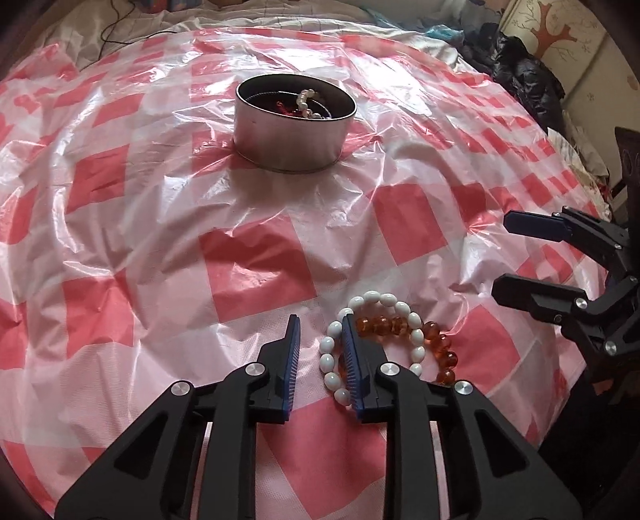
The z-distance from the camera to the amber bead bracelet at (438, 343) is 13.2 cm.
